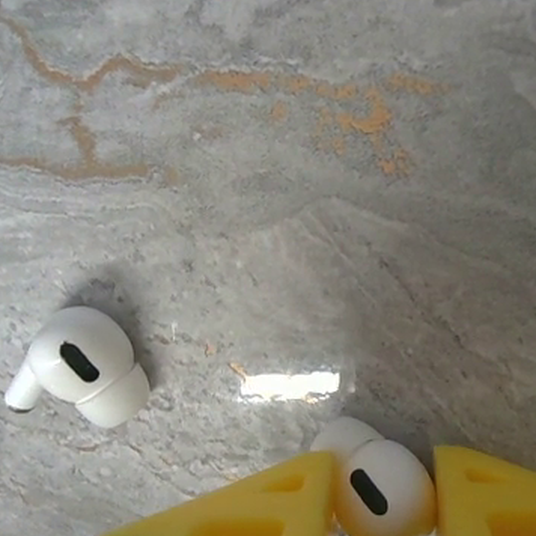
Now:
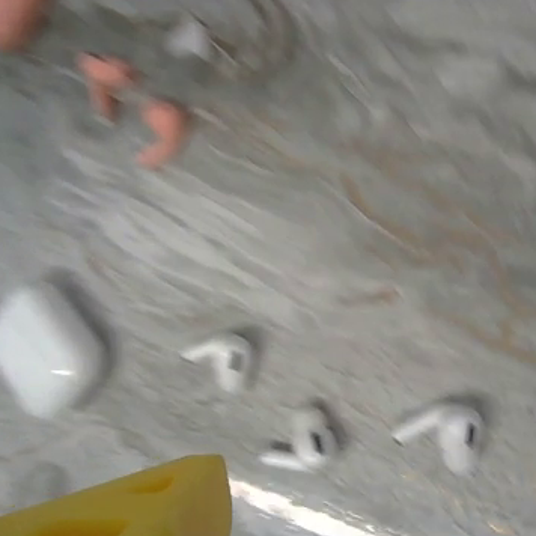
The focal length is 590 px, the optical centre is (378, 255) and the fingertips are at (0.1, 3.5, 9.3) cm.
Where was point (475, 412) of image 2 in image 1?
[94, 312]
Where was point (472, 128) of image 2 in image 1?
out of view
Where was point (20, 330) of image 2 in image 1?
out of view
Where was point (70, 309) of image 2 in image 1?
out of view
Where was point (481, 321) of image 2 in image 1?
[41, 138]
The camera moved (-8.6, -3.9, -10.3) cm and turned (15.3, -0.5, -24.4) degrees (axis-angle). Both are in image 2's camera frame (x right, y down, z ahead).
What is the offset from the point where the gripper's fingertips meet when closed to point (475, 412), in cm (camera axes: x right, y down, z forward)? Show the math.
Match in image 1: (94, 312)
Lens distortion: small
Corrected for the turn = (94, 312) rotated by (-15.3, 0.5, 24.4) degrees = (59, 344)
Shift in x = 59 - 475 = -416 px
Pixels from centre = 59 - 378 = -319 px
Depth = (focal length * move right - pixels from centre * move ahead) / shift = (590 * (-8.6) - (-319) * (-10.3)) / (-416) = (-5074 - 3285.7) / (-416) = -8359.7 / (-416) = 20.1 cm
Right of the camera = (x - centre x) * depth / focal length = (475 - 378) * 20.1 / 590 = 3.3 cm
Down from the camera = (y - centre y) * depth / focal length = (412 - 255) * 20.1 / 590 = 5.3 cm
Offset = (right, down, depth) - fingertips = (3.3, 5.3, 20.1) - (0.1, 3.5, 9.3) = (3.2, 1.8, 10.8) cm
If I closed now, would that point be between the fingertips? no
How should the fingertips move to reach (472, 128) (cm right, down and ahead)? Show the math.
Match in image 1: out of view, so can't triangulate
Depth ≈ 21.8 cm
Right of the camera = (x - centre x) * depth / focal length = (472 - 378) * 21.8 / 590 = 3.5 cm
Down from the camera = (y - centre y) * depth / focal length = (128 - 255) * 21.8 / 590 = -4.7 cm
Offset = (right, down, depth) - fingertips = (3.5, -4.7, 21.8) - (0.1, 3.5, 9.3) = (3.4, -8.2, 12.5) cm
If I closed now, would that point be between the fingertips? no
